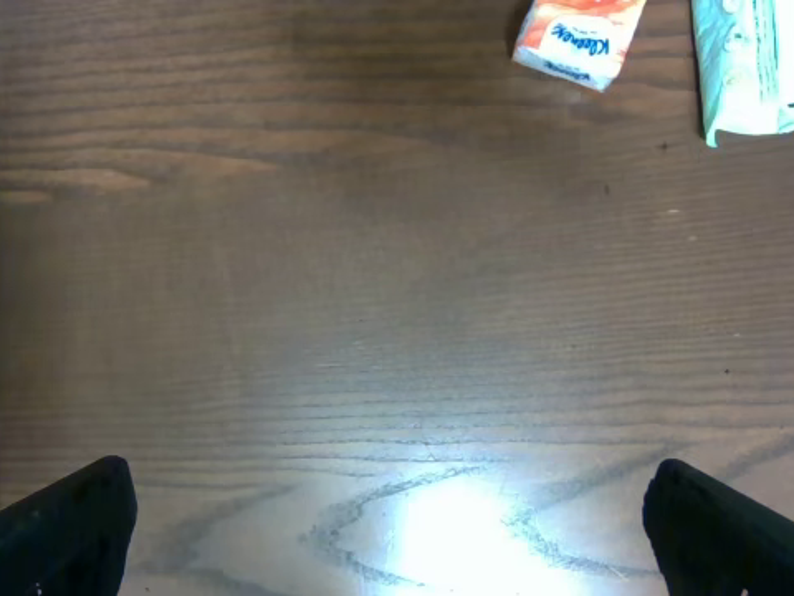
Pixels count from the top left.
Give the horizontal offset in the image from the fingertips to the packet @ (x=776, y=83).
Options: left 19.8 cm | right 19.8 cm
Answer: right 19.8 cm
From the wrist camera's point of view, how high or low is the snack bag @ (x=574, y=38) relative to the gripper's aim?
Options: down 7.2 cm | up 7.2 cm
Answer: up 7.2 cm
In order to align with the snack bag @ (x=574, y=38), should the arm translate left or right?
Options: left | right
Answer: right
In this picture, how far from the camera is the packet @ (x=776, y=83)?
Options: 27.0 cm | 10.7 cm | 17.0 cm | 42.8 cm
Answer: 27.0 cm
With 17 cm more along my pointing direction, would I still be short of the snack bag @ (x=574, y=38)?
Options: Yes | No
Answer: Yes
